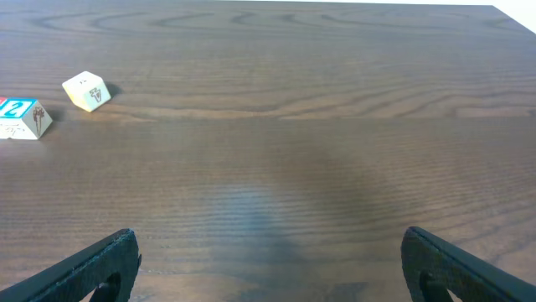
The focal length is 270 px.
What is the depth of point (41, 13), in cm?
46.2
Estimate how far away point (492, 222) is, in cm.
24.3
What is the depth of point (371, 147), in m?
0.296
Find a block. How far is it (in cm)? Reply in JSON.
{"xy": [86, 91], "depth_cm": 29.6}
